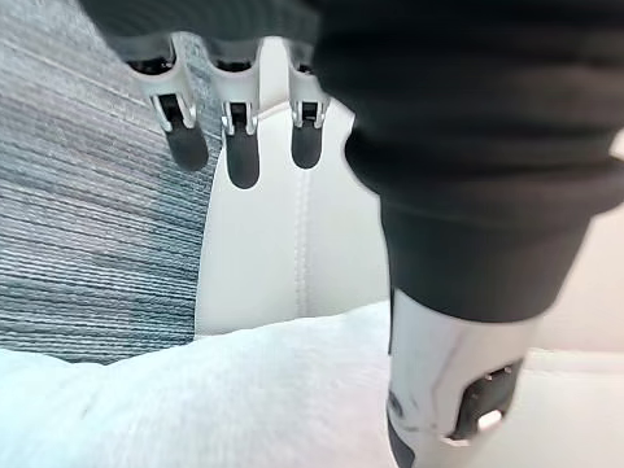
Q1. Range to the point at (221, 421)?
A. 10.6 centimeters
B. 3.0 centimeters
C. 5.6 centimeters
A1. A.

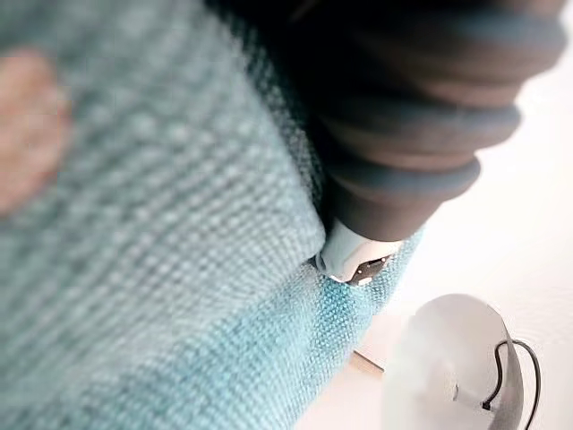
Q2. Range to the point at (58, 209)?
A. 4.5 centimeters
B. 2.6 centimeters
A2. A.

